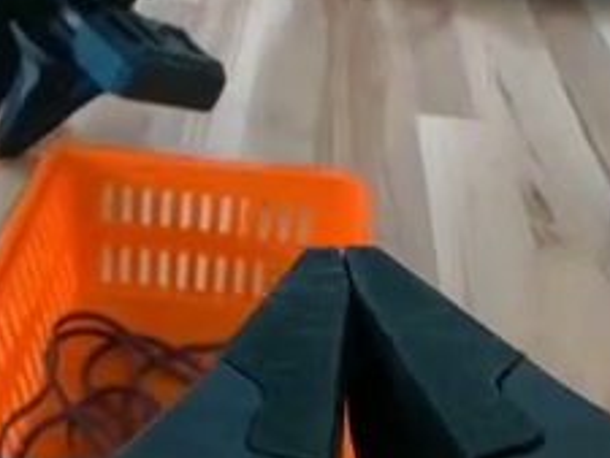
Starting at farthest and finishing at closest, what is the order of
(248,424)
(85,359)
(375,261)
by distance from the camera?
(85,359)
(375,261)
(248,424)

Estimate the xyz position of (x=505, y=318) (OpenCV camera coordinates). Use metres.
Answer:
(0.076, 0.033, 0.345)

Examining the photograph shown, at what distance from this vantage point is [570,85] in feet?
1.664

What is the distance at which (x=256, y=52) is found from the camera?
1.645 ft

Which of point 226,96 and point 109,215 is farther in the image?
point 226,96

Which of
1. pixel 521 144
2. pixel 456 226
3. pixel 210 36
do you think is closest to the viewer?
pixel 456 226

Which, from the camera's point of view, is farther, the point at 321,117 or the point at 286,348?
the point at 321,117

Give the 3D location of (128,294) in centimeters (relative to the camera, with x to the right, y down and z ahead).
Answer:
(-6.5, 2.3, 32.4)

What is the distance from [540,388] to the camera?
71mm

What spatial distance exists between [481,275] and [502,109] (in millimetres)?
144

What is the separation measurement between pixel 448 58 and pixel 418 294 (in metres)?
0.450

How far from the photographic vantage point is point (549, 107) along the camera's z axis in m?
0.483

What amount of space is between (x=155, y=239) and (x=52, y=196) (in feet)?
0.136

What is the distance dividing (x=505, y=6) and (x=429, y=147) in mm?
203

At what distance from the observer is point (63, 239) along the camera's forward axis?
0.303 m

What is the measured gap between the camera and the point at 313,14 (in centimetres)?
55.0

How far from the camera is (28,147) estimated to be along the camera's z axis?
0.389m

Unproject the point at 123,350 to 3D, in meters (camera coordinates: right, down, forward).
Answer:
(-0.062, 0.041, 0.302)

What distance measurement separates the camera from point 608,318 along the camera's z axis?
0.351 meters

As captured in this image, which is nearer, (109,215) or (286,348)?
(286,348)

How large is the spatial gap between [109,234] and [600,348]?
0.186m

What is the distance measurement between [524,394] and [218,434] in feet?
0.079

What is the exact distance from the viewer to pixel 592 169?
43.6cm
